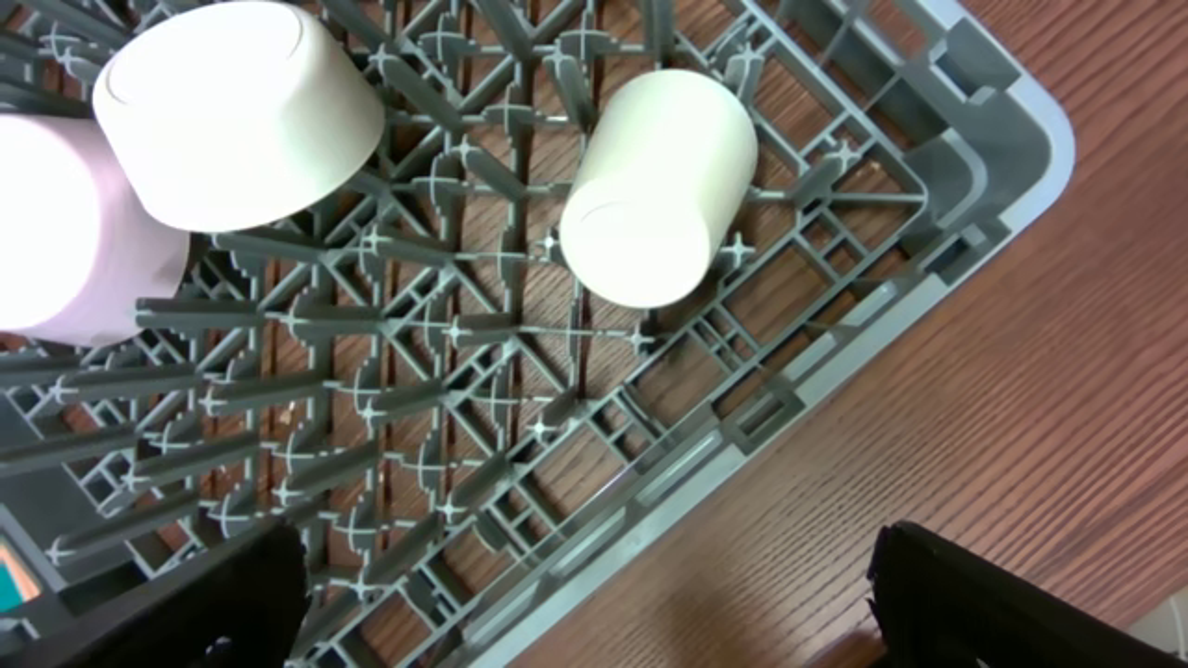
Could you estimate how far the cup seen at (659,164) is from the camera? 8.3 in
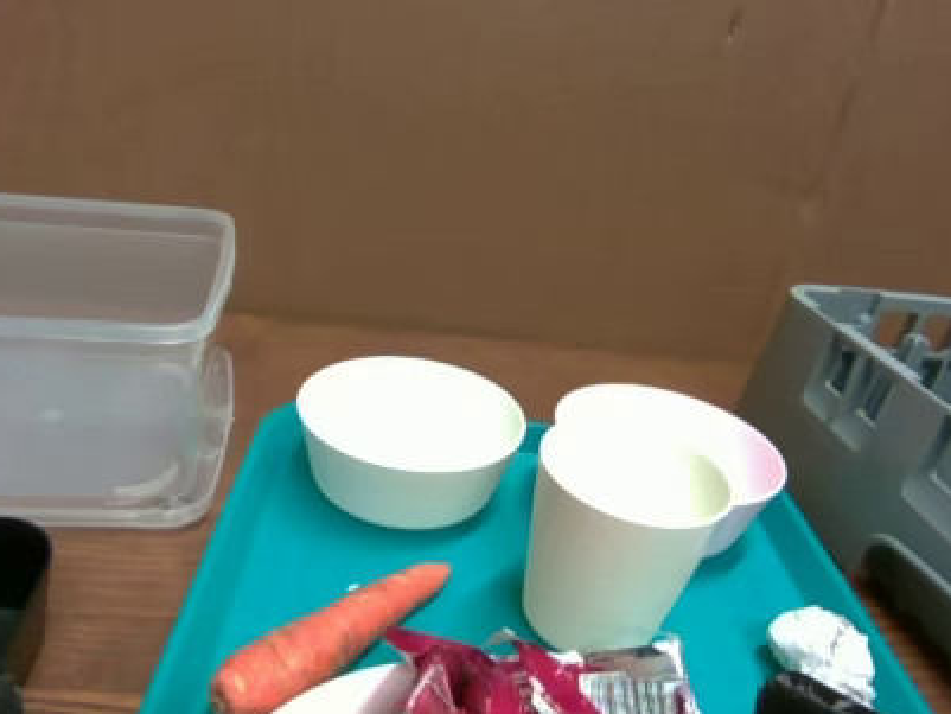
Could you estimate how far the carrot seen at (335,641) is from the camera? 11.4 in
